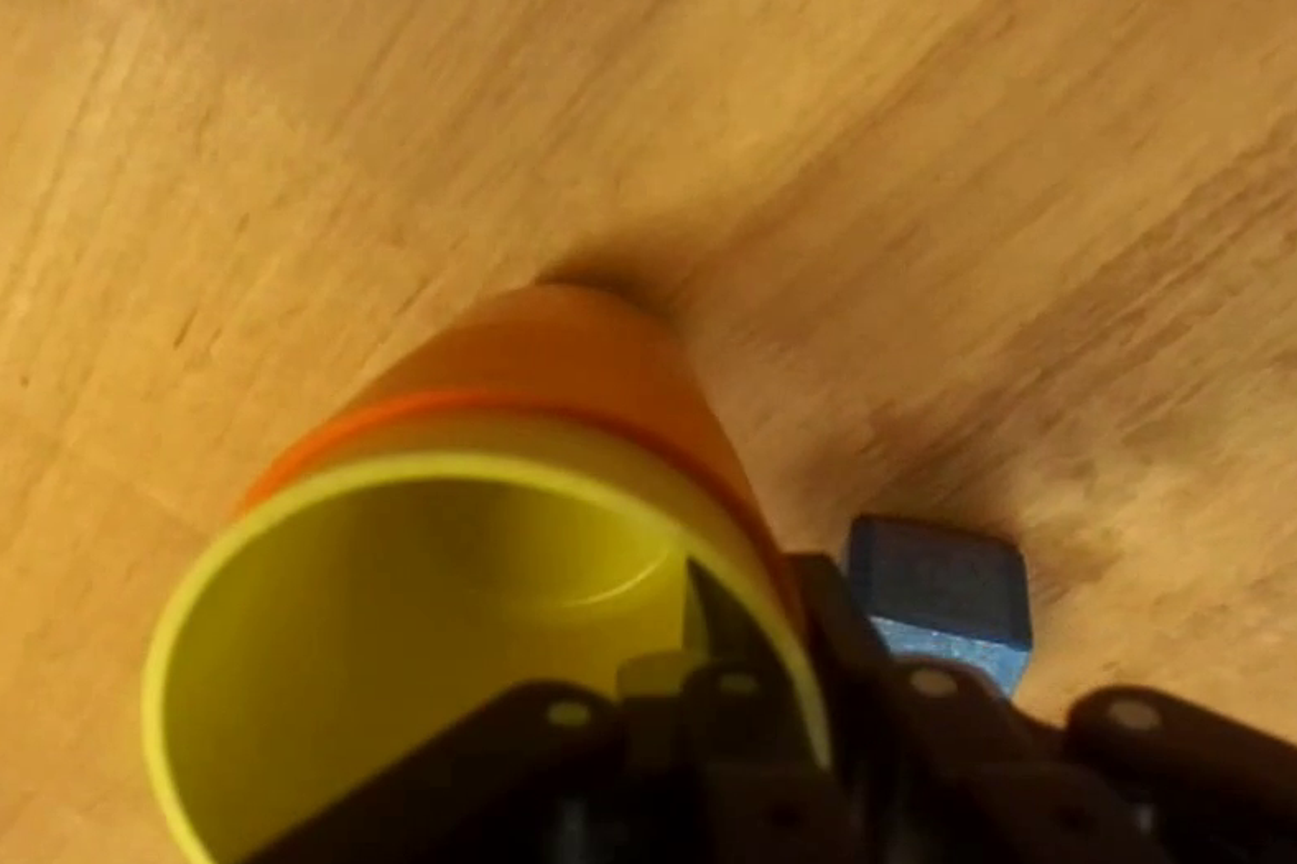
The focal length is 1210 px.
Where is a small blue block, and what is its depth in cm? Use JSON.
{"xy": [939, 594], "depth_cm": 22.6}
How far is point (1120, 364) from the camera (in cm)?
21.1
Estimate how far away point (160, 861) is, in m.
0.386
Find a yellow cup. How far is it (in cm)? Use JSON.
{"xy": [405, 636], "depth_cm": 21.0}
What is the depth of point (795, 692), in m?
0.129
